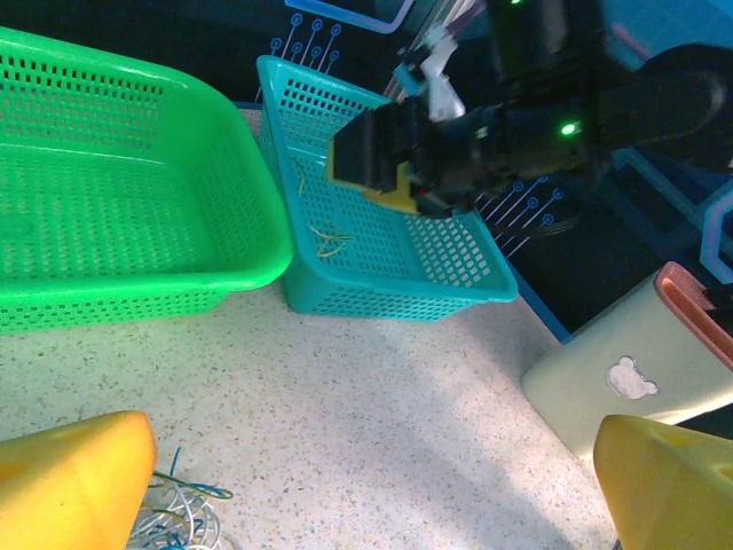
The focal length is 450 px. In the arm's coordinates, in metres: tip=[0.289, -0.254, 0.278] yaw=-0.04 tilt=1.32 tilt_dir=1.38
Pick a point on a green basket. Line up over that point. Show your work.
Green basket: at (143, 211)
Where the gripper would land: below the image
Offset right in the image: about -0.112 m
Offset up in the image: about 0.307 m
Image right, in the arm's axes = (cos(yaw), sin(yaw)) = (cos(-0.04), sin(-0.04)) = (0.999, -0.040)
Image up, in the arm's axes = (-sin(yaw), cos(yaw)) = (0.040, 0.999)
Move = offset right * image right + offset up * image up = -0.112 * (0.999, -0.040) + 0.307 * (0.040, 0.999) = (-0.100, 0.311) m
Target = tip + move = (0.289, -0.254) + (-0.100, 0.311) = (0.189, 0.057) m
Distance to move = sqrt((-0.100)^2 + 0.311^2) = 0.327 m
Lined up before moving (within 0.02 m)? 0.327 >= 0.02, so no
